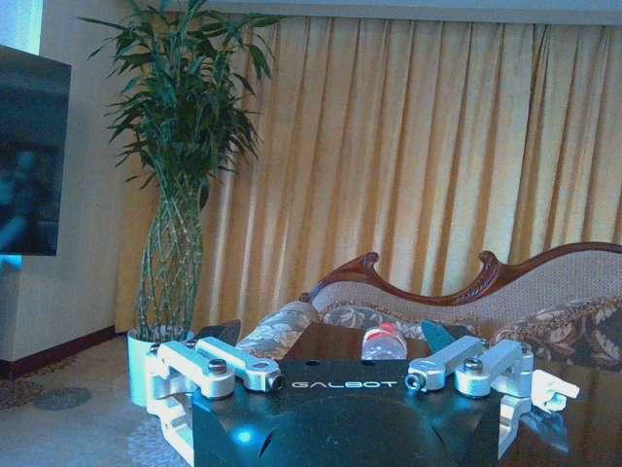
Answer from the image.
Q1. Which lies at a shorter distance from the camera: the surface at x=583, y=194 or the surface at x=126, y=234?
A1. the surface at x=583, y=194

Q2. For the log: distance between the surface at x=583, y=194 and the surface at x=299, y=131 (centimetres)? Round it.
A2. roughly 181 cm

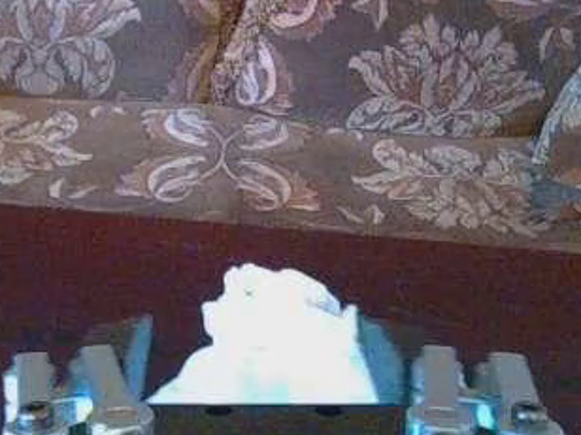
Q3. Which lies at a shorter distance from the camera: the surface at x=578, y=166 or the surface at x=157, y=68?
A3. the surface at x=578, y=166

Q4. For the log: distance between the surface at x=578, y=166 and the surface at x=153, y=31 (centimetres)? Round it.
A4. roughly 67 cm

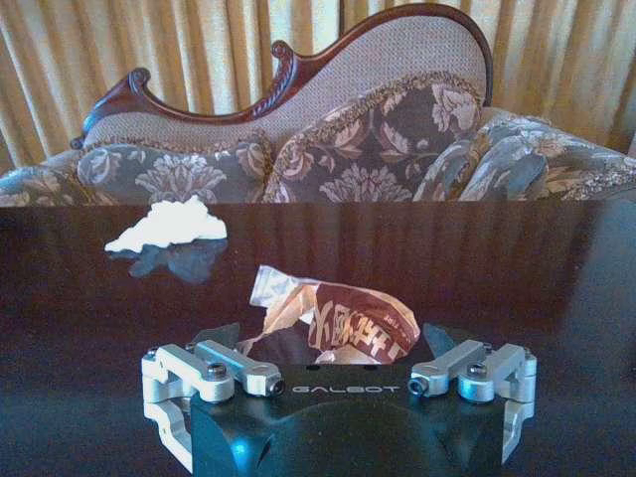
Q5. Which lies at a shorter distance from the camera: the surface at x=510, y=162 or the surface at x=183, y=125?
A5. the surface at x=510, y=162

Q6. For the log: distance between the surface at x=510, y=162 and the surface at x=208, y=48 (centimetres)? Round it.
A6. roughly 168 cm

